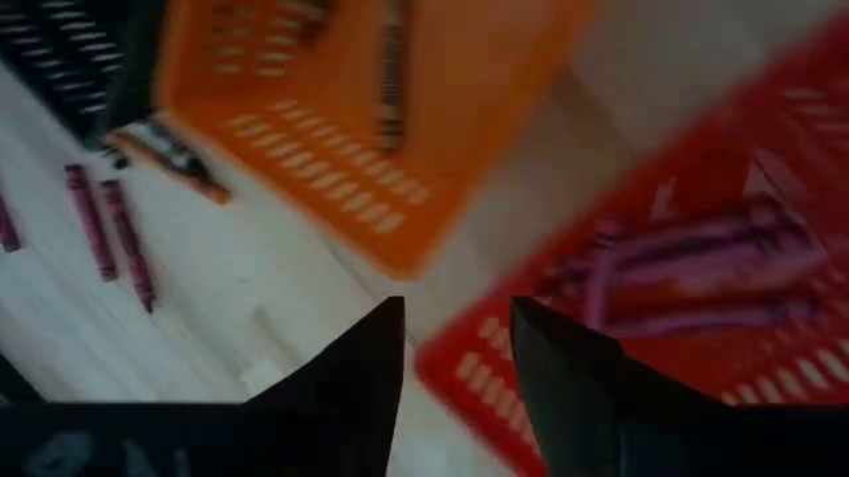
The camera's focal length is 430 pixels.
The purple crayon at (x=756, y=316) sits 12.6 cm from the gripper's fingertips.
Depth-wise, along the approach, the red basket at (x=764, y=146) lies in front of the fingers by 4.9 cm.
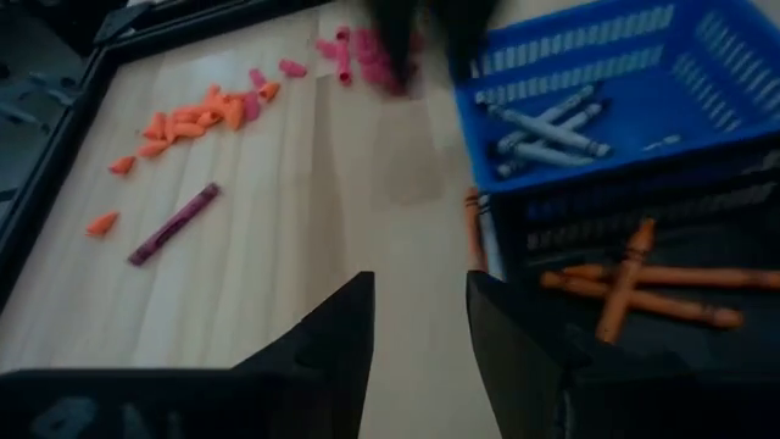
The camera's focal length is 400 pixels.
The magenta crayon at (x=150, y=248) sits 25.7 cm from the gripper's fingertips.
Depth-wise, along the approach, the brownish-orange crayon at (x=726, y=318) lies in front of the fingers by 5.1 cm.
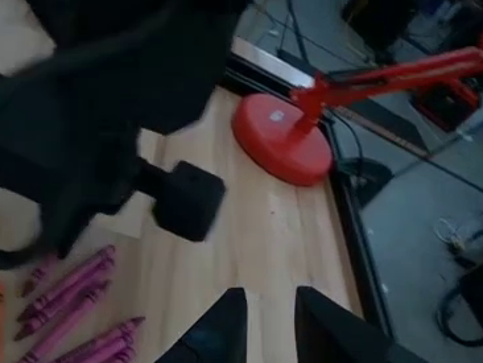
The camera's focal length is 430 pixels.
The magenta crayon at (x=124, y=330) sits 21.7 cm from the gripper's fingertips.
